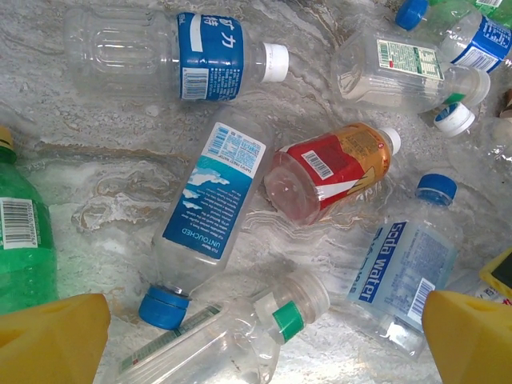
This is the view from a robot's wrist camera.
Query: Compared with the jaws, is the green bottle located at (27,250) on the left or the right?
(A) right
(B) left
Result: (B) left
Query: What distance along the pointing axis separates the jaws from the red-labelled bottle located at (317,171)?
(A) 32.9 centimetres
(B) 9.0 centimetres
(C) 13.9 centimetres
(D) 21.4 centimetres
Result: (C) 13.9 centimetres
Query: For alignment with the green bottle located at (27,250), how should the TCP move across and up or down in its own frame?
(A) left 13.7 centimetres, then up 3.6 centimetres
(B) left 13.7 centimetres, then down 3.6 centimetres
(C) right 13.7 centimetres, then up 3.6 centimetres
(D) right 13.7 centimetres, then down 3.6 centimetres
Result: (B) left 13.7 centimetres, then down 3.6 centimetres
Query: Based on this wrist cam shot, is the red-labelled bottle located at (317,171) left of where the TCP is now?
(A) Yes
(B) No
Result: (B) No
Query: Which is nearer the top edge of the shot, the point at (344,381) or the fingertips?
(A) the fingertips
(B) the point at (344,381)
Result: (A) the fingertips
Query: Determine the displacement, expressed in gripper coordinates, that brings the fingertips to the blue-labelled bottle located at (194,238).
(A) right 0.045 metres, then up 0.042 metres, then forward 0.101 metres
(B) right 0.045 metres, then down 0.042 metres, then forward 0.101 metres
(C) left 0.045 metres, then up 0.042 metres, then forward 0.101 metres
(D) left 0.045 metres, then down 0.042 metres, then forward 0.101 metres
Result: (D) left 0.045 metres, then down 0.042 metres, then forward 0.101 metres
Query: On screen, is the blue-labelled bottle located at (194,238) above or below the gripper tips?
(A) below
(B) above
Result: (B) above
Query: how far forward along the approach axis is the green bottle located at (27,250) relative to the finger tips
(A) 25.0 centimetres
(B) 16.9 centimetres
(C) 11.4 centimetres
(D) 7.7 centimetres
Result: (D) 7.7 centimetres
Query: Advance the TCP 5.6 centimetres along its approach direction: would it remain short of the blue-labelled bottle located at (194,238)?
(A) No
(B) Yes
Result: (B) Yes
